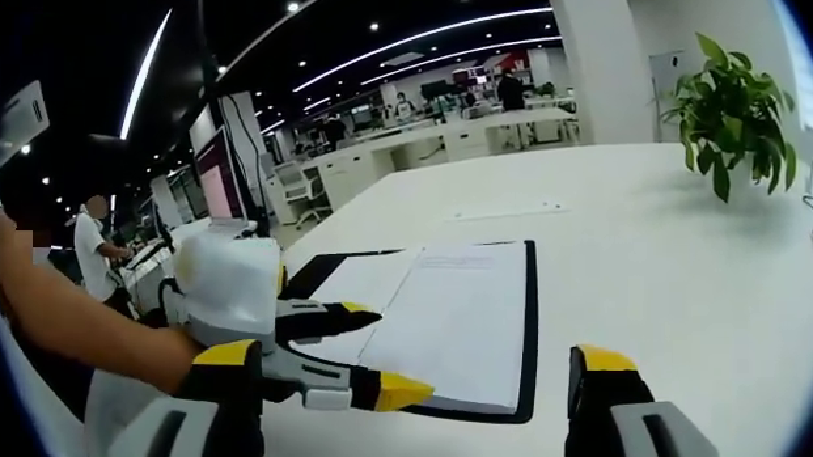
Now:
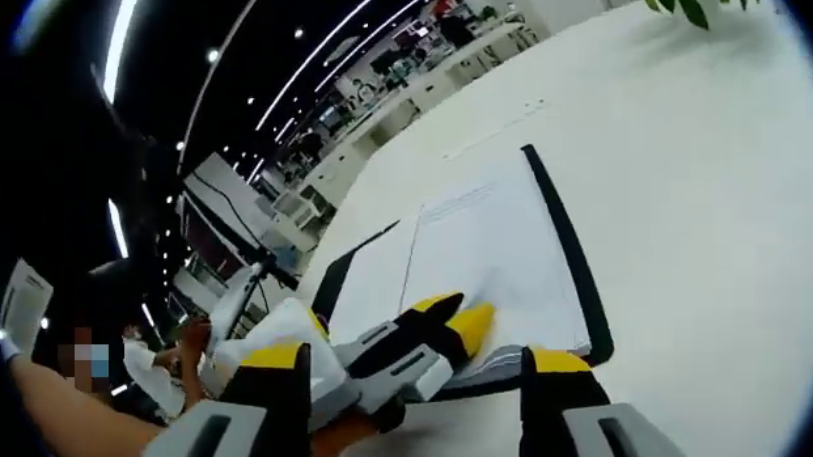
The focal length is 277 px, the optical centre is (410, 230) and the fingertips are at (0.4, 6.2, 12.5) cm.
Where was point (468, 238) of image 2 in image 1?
[452, 298]
